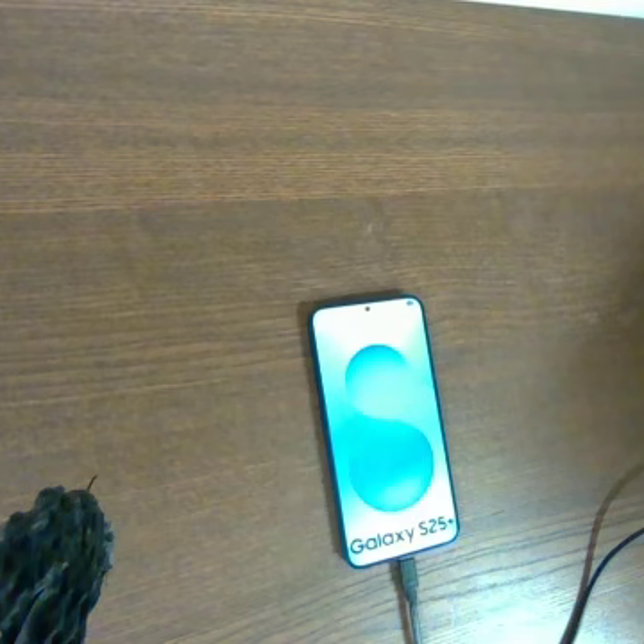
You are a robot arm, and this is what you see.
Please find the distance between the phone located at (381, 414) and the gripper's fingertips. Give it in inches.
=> 10.5 in
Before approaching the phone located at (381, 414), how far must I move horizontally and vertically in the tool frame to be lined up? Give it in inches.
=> left: 0.3 in and down: 5.4 in
